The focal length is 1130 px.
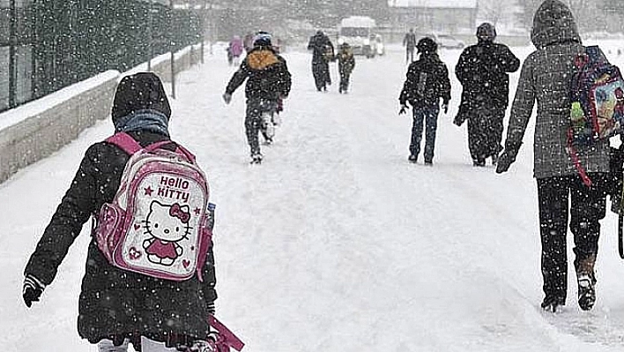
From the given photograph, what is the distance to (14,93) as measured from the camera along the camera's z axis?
1222 cm

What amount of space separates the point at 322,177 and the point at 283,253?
166 inches

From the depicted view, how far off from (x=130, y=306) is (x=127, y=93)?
0.79 m

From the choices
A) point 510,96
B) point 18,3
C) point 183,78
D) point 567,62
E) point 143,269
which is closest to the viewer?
point 143,269

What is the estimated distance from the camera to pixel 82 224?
409 centimetres

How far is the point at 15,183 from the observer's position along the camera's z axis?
10789 millimetres

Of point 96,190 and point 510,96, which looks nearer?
point 96,190

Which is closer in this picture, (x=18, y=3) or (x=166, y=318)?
(x=166, y=318)

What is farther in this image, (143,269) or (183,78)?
(183,78)

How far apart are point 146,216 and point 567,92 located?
142 inches

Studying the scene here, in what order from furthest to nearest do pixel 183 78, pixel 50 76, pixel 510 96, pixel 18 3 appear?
1. pixel 183 78
2. pixel 510 96
3. pixel 50 76
4. pixel 18 3

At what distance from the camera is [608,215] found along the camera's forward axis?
11.1 m

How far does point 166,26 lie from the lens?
32.8m

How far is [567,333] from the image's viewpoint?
6.55 metres

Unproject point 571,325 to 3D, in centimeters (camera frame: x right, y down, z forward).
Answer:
(155, 89, 672)

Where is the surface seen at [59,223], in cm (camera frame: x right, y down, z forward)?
(-90, 17, 404)

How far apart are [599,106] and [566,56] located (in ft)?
1.35

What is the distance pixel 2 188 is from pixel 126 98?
666 cm

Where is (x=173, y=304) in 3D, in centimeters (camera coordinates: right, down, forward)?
(-49, 45, 399)

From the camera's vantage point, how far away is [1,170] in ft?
34.4

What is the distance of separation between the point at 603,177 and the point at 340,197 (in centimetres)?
496

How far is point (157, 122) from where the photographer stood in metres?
4.11

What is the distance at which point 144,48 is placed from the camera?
26.1 m
